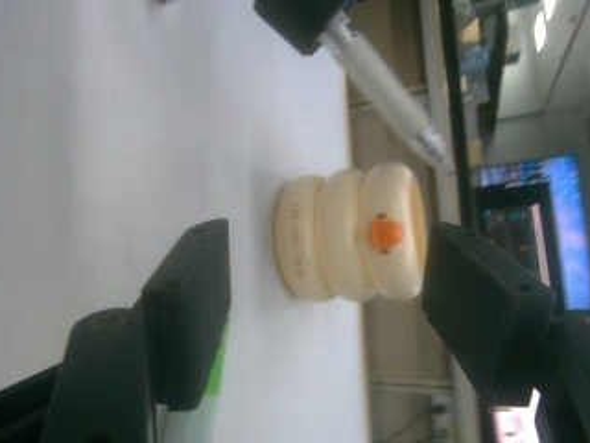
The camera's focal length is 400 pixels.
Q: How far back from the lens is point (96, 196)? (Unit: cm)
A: Its depth is about 16.0 cm.
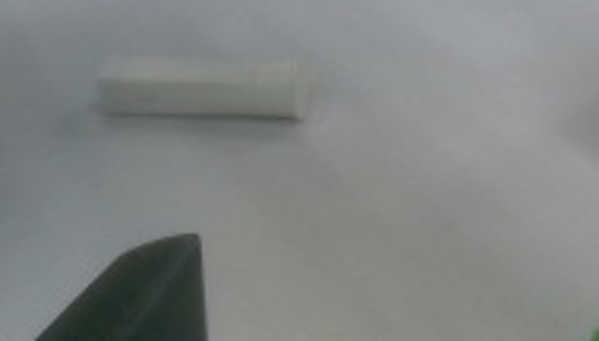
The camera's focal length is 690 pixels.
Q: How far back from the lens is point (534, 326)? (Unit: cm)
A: Its depth is about 21.4 cm.
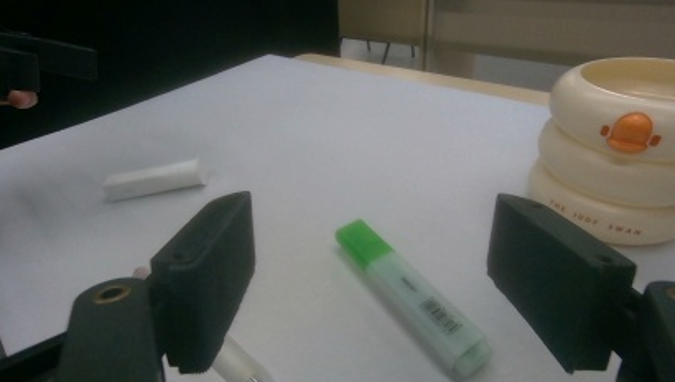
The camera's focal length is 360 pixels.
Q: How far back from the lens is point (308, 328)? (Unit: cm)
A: Its depth is about 21.0 cm.
